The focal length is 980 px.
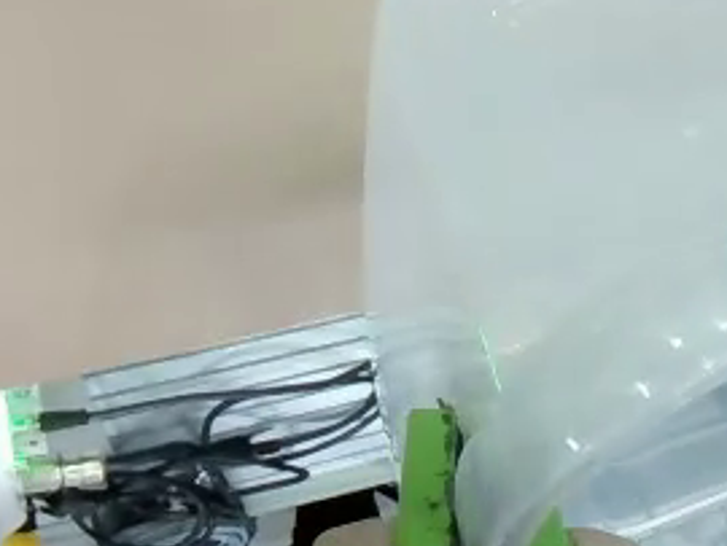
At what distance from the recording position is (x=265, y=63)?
34.2 centimetres

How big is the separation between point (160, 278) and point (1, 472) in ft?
0.823

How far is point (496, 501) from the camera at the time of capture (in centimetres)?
12.3

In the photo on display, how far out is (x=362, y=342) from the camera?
751 millimetres

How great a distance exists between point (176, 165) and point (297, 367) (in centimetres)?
40.2

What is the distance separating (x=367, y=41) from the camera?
0.348 meters

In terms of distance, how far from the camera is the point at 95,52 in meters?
0.318

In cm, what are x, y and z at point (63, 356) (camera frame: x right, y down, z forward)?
(-13.8, 3.9, 43.5)

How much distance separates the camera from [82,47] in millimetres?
314

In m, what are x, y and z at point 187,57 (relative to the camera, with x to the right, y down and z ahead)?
(-0.062, -0.074, 0.330)

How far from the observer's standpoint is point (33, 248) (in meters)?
0.379

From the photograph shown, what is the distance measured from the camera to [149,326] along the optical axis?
43.7cm

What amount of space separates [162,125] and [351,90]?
0.235 feet

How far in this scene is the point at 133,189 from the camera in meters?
0.371

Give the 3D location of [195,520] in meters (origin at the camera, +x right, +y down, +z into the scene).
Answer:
(-0.148, 0.215, 0.825)

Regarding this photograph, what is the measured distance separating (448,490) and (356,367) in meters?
0.649
